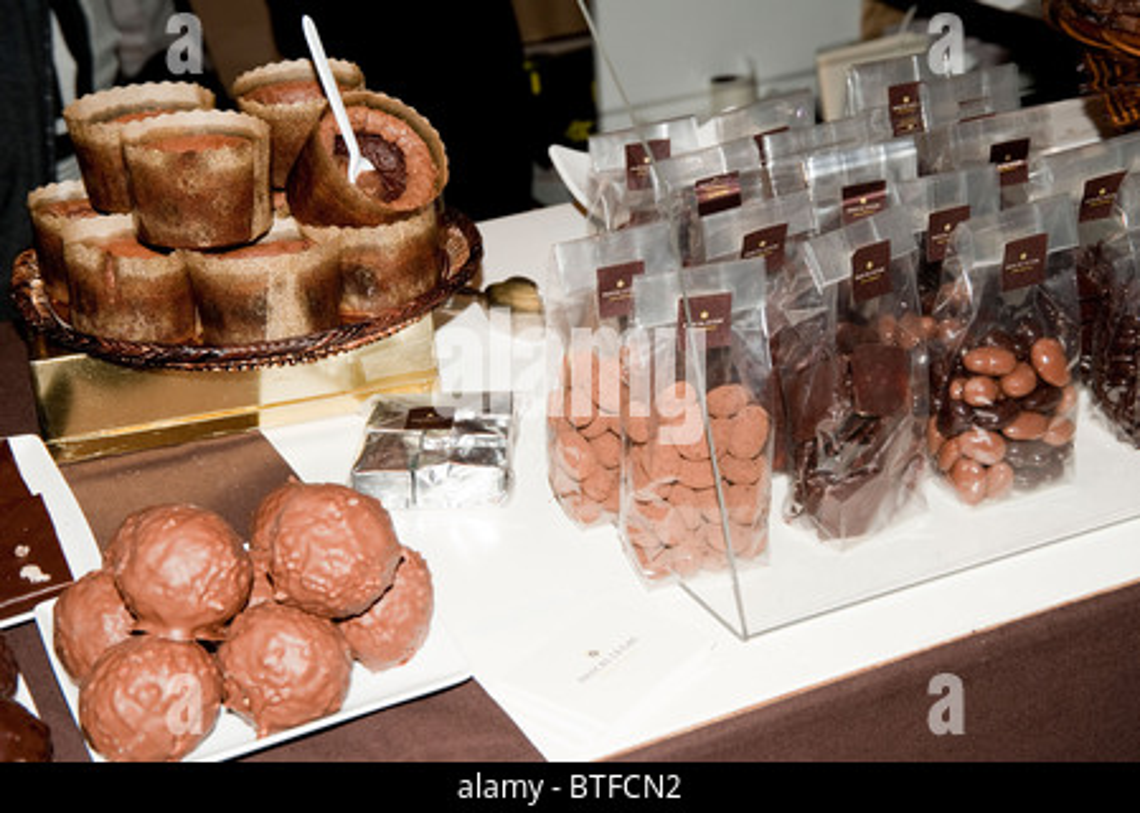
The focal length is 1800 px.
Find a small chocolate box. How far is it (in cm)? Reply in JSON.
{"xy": [437, 450], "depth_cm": 110.3}
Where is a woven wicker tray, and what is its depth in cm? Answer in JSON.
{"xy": [252, 351], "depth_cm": 105.7}
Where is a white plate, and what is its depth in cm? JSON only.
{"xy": [356, 702], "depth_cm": 93.9}
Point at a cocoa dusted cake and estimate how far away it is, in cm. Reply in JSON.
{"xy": [389, 161], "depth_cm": 113.6}
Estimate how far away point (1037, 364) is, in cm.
105.6
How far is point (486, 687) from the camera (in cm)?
97.3
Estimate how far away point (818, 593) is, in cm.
101.6
